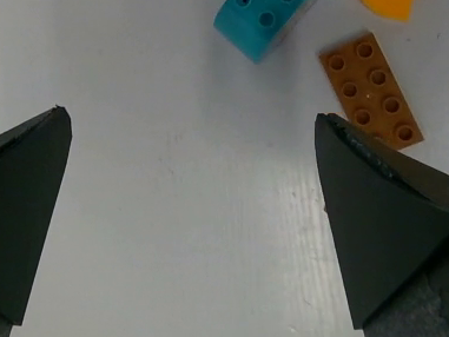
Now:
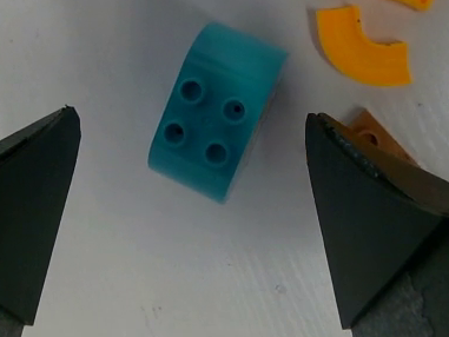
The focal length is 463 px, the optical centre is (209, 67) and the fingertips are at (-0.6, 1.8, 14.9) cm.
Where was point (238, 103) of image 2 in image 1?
out of view
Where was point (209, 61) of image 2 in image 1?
out of view
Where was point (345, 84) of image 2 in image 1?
[362, 10]
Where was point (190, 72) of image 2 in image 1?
out of view
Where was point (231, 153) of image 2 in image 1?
[276, 22]
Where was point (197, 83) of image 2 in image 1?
out of view
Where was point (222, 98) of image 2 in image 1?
out of view
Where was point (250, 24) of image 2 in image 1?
out of view
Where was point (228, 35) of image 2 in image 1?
out of view
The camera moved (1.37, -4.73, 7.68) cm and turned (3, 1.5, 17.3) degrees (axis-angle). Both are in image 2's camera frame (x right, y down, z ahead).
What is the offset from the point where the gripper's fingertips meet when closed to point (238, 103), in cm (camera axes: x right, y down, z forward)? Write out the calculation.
Same point in image 1: out of view, so can't triangulate
Depth by eye: about 15.6 cm
Right of the camera = (x - centre x) * depth / focal length = (238 - 209) * 15.6 / 463 = 1.0 cm
Down from the camera = (y - centre y) * depth / focal length = (103 - 67) * 15.6 / 463 = 1.2 cm
From the fingertips = (right, down, depth) - fingertips = (1.0, 1.2, 15.6) - (-0.6, 1.8, 14.9) = (1.6, -0.6, 0.7) cm
Between the fingers? maybe
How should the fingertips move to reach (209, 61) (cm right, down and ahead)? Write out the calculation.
Same point in image 1: out of view, so can't triangulate
Depth by eye: about 15.9 cm
Right of the camera = (x - centre x) * depth / focal length = (209 - 209) * 15.9 / 463 = 0.0 cm
Down from the camera = (y - centre y) * depth / focal length = (61 - 67) * 15.9 / 463 = -0.2 cm
From the fingertips = (right, down, depth) - fingertips = (0.0, -0.2, 15.9) - (-0.6, 1.8, 14.9) = (0.6, -2.0, 1.0) cm
Between the fingers? no
